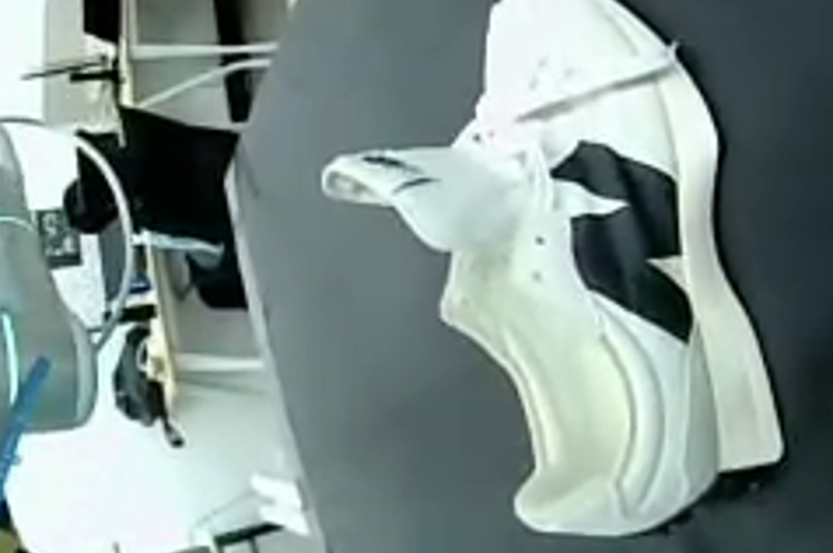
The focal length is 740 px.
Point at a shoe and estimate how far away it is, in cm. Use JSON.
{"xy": [572, 201], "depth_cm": 32.3}
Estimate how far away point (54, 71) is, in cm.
286.0
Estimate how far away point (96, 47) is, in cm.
302.7
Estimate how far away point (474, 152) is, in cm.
32.8
